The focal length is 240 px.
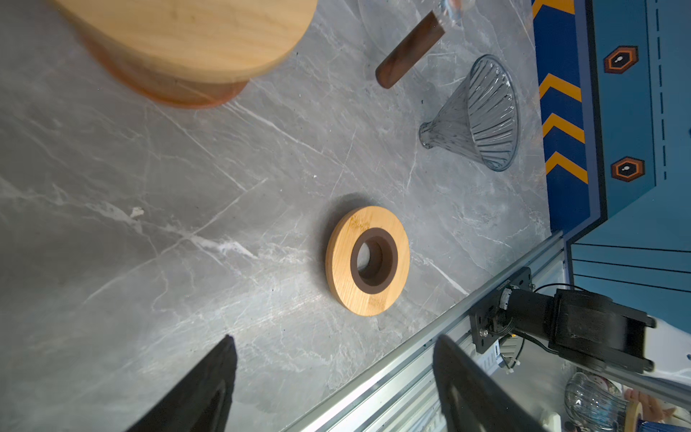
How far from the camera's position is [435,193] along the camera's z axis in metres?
0.33

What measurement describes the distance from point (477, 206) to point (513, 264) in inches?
6.15

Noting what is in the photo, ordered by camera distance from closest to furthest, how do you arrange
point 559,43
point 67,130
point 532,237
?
point 67,130, point 532,237, point 559,43

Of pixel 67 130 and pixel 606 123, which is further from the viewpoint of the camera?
pixel 606 123

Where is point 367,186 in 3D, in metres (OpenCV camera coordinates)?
(0.034, -0.025, 0.267)

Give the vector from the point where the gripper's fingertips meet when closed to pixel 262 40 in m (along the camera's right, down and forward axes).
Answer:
(-0.032, -0.122, 0.014)

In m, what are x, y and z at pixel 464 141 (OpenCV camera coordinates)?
(0.126, -0.065, 0.239)

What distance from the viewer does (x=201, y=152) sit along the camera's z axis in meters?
0.18

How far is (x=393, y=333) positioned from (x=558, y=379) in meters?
0.56

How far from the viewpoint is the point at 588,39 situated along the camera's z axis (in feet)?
1.61

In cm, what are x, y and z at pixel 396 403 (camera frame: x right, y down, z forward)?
(7.1, 21.4, 28.8)

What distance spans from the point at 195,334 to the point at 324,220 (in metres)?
0.13

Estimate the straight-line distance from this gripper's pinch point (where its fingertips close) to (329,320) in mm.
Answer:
155

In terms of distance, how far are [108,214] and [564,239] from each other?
2.700 ft

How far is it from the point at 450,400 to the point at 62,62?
25.6 cm

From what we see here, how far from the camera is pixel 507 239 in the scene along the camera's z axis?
0.44 m

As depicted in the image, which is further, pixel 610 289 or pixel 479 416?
pixel 610 289

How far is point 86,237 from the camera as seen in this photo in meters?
0.15

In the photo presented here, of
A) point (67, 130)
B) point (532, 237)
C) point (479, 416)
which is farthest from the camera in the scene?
point (532, 237)

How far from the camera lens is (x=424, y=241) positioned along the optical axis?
31.6 cm

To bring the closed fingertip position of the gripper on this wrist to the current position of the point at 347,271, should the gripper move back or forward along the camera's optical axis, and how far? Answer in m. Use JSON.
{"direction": "forward", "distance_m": 0.126}

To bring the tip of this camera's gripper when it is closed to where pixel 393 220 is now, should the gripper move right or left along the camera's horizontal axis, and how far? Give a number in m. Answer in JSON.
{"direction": "right", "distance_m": 0.059}

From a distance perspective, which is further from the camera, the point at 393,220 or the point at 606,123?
the point at 606,123

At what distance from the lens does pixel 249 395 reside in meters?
0.20

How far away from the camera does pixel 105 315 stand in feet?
0.50

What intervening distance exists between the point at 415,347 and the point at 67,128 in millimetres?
370

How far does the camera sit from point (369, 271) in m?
0.26
